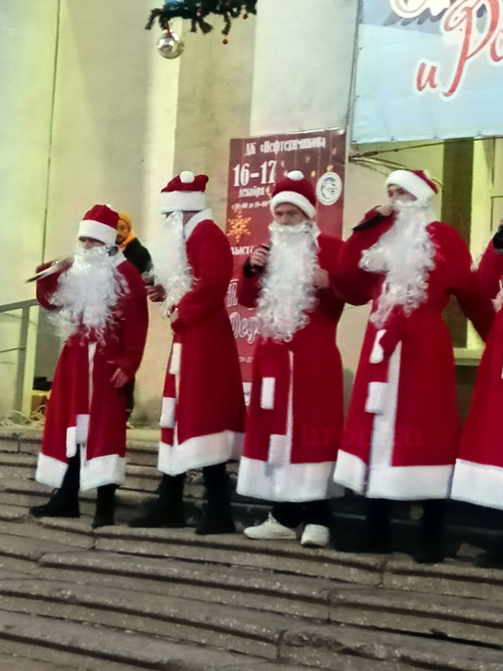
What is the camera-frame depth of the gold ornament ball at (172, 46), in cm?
764.5
